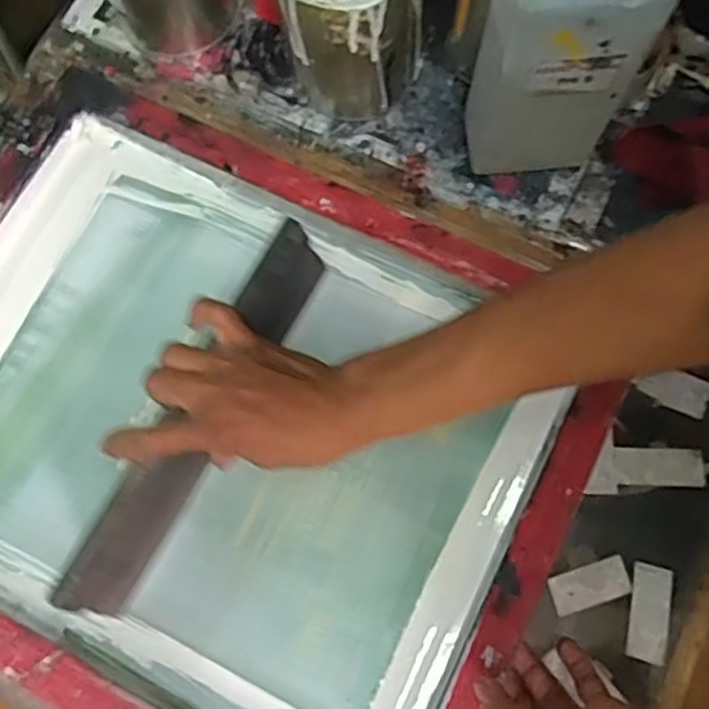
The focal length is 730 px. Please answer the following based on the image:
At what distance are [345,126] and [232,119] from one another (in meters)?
0.10

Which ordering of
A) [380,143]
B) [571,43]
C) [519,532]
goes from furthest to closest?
[380,143] → [519,532] → [571,43]

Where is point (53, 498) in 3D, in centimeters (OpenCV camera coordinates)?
(-21.9, 10.4, 52.7)

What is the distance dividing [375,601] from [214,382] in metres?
0.19

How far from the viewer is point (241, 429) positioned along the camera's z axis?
43.7 centimetres

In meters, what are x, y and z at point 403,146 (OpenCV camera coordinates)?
(0.041, -0.175, 0.603)

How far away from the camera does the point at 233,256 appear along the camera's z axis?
0.58 m

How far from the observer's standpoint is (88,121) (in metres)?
0.60

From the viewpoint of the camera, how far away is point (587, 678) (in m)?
0.47

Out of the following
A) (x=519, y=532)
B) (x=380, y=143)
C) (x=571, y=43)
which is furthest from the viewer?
(x=380, y=143)

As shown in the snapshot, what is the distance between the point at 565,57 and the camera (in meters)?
0.46

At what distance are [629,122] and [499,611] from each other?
402 mm

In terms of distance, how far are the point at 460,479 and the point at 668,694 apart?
0.19 metres

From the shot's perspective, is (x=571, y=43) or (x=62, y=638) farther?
(x=62, y=638)

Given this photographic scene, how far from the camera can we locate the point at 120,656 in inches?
19.79

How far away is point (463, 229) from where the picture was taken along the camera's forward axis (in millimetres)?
575

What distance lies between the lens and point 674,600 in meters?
0.52

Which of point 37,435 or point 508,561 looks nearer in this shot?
point 508,561

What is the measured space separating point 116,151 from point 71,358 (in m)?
0.18

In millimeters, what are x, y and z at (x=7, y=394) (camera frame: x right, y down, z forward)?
(-264, 30, 548)

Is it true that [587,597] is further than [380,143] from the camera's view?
No

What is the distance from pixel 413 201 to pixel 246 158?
13.8 cm

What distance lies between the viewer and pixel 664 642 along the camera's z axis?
1.660 feet
